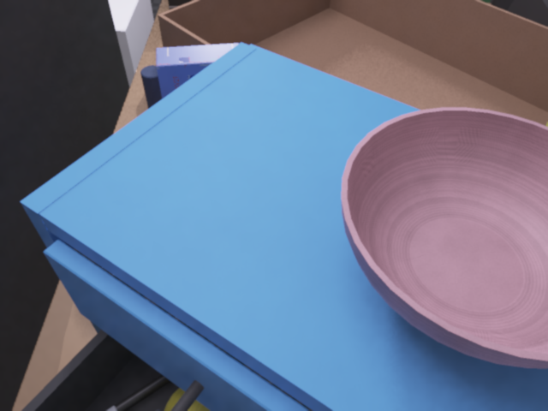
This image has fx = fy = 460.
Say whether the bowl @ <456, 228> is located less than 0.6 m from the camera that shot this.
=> yes
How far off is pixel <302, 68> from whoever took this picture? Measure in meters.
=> 0.399 m
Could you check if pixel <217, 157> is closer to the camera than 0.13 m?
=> no
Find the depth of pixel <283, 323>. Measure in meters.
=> 0.244 m
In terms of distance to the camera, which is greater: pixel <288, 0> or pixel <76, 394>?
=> pixel <288, 0>
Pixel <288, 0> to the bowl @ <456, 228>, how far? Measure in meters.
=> 0.681 m
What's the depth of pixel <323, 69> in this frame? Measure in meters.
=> 0.793 m
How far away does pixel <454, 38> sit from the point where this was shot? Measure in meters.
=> 0.783 m
